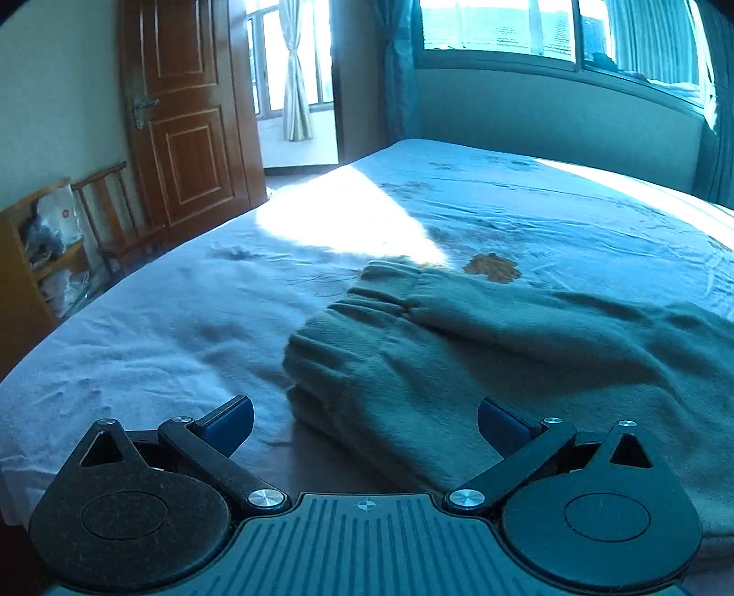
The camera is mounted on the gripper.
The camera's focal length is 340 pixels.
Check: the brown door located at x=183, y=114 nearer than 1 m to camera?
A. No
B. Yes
A.

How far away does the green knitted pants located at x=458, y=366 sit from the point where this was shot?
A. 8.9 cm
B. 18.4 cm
B.

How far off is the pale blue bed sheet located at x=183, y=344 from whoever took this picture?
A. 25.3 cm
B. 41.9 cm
A.

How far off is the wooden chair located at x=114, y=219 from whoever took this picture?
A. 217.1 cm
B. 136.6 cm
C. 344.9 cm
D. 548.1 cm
B.

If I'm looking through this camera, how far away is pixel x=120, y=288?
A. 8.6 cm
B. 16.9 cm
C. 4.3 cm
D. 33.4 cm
D.

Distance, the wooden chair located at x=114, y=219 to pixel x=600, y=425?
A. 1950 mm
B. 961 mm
A.

